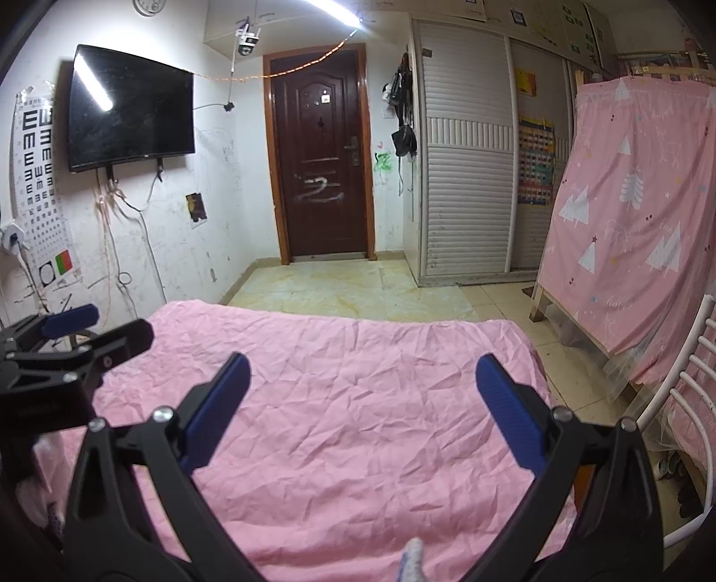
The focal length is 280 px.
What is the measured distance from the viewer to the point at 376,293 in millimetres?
2009

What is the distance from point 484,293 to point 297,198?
1.778 meters

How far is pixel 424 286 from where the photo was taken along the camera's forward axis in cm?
206.1

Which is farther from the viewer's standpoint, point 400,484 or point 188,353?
point 188,353

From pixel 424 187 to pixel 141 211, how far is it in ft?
5.555

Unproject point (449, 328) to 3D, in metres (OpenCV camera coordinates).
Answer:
(0.108, 0.058, 0.328)

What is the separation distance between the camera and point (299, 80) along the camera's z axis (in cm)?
191.0

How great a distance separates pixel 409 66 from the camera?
1.415 metres

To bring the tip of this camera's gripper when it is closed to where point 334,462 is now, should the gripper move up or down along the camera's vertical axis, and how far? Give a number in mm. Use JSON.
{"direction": "down", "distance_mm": 104}

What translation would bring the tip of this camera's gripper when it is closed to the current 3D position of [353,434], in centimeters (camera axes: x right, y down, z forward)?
(-0.9, 9.2, 7.8)

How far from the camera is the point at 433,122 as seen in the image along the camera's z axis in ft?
5.060

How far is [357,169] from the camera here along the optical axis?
2.277 m

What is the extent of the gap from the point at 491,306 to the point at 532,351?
1.618m

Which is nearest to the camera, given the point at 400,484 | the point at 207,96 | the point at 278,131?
the point at 400,484

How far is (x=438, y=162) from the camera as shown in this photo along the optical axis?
5.440 ft

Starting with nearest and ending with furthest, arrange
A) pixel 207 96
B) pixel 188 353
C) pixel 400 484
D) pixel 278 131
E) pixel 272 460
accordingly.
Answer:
pixel 400 484, pixel 272 460, pixel 188 353, pixel 207 96, pixel 278 131

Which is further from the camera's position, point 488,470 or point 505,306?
point 505,306

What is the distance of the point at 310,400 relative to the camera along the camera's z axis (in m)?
0.245

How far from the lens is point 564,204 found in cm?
118.6

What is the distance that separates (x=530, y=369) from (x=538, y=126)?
2164mm

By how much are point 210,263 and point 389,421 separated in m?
1.890

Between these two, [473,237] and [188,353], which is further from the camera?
[473,237]

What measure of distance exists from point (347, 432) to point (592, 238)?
1.424 metres

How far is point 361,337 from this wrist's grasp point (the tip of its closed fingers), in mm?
202

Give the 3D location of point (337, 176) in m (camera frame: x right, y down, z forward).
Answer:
(-0.226, -0.937, 2.308)

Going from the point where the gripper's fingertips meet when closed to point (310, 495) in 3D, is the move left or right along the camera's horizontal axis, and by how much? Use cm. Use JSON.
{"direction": "left", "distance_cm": 3.8}

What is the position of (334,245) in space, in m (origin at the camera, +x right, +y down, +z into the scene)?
(-0.262, -0.347, 2.586)
